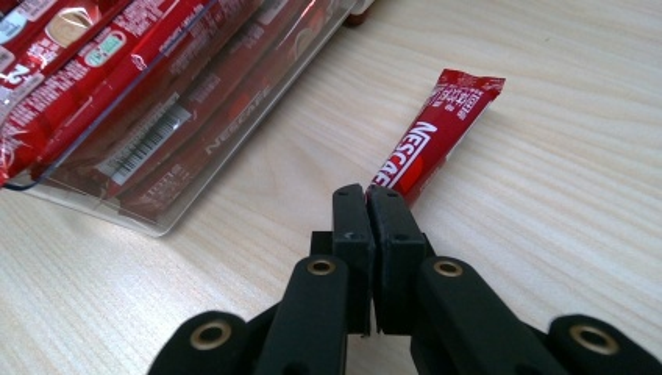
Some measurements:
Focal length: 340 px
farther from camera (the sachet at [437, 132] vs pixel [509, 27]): pixel [509, 27]
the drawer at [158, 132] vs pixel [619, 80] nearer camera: drawer at [158, 132]
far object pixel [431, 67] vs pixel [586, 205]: pixel [431, 67]
